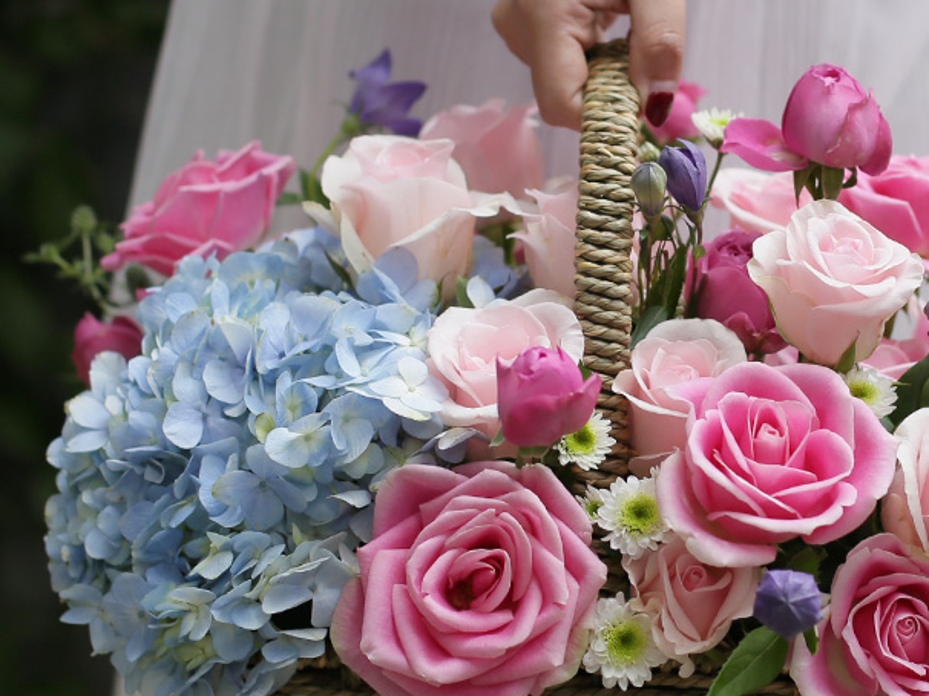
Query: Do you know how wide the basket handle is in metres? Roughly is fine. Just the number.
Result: 0.02
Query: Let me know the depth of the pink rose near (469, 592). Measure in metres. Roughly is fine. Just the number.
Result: 0.65
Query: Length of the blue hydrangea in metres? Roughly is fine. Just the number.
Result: 0.16
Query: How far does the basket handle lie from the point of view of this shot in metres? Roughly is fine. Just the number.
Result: 0.66
